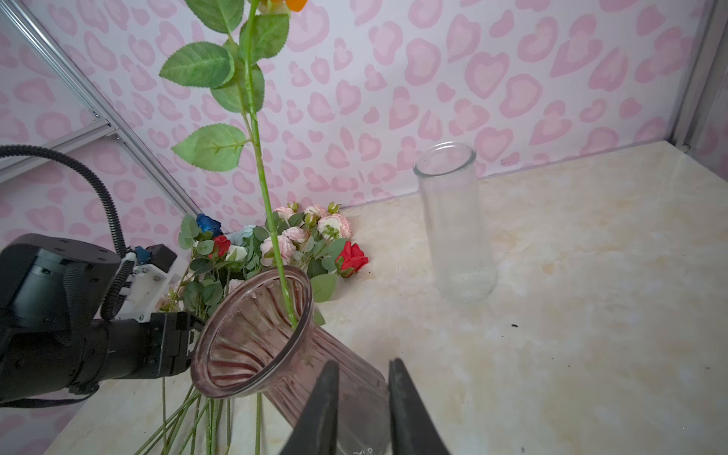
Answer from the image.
Question: Is the vase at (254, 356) currently to the right of your hand?
Answer: no

Question: From what you can see on screen, is the red rose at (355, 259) up or down from the vase?
Answer: up

Question: Which way, closer to the camera or farther from it, must the red rose be carried to arrive at the vase?
Answer: closer

